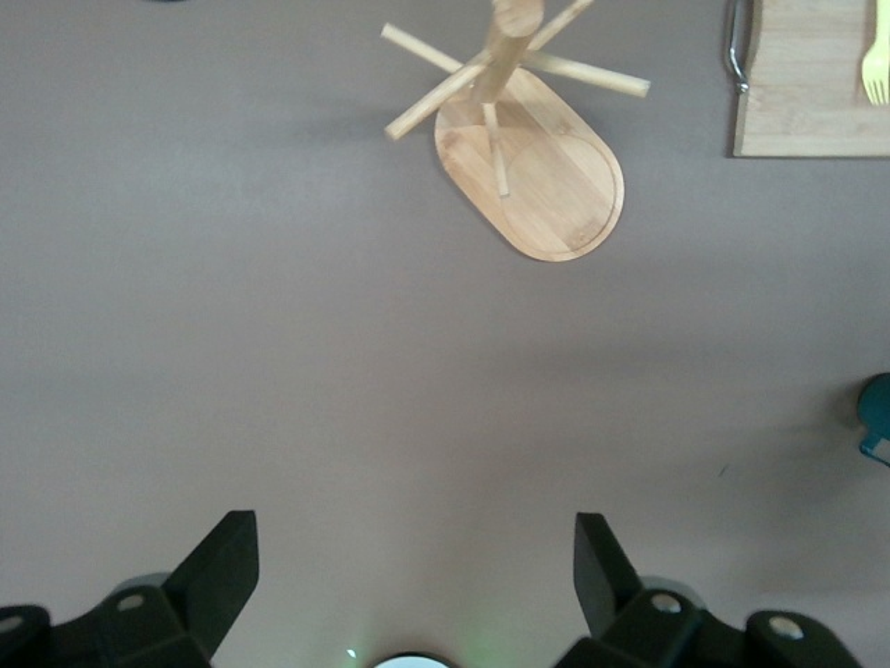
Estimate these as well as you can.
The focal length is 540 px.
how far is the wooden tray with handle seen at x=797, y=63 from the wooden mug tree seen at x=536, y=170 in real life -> 0.275 meters
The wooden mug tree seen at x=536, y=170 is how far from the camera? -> 0.553 meters
